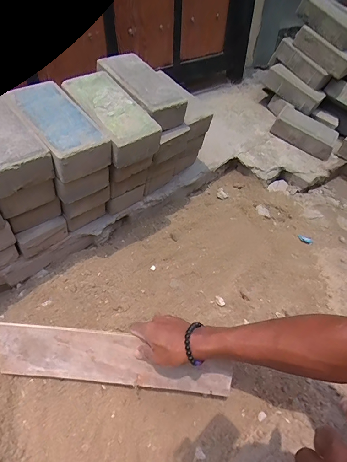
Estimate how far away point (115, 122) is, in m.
0.59
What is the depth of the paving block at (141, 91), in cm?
69.1
